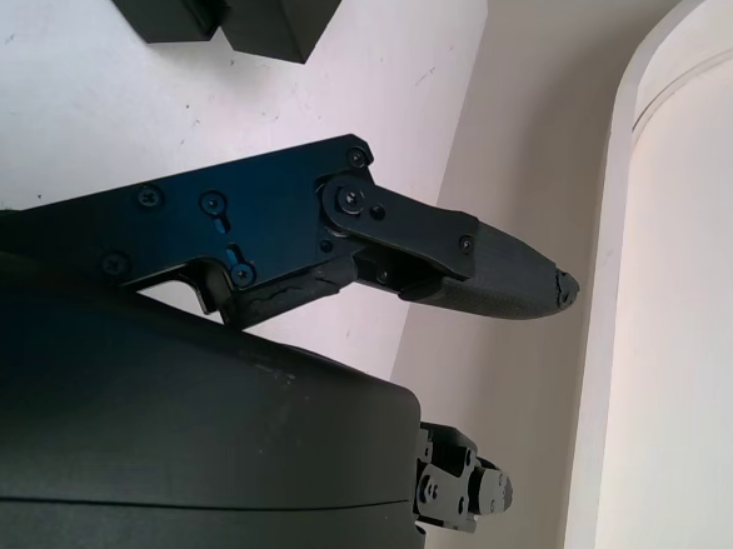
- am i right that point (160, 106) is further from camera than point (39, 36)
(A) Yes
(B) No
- (A)
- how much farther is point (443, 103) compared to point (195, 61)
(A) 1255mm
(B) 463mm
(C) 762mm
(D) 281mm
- (B)
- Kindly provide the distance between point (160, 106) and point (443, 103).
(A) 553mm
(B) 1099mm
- (A)
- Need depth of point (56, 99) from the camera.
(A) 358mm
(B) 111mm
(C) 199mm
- (C)
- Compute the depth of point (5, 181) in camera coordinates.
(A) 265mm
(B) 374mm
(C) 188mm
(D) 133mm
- (C)
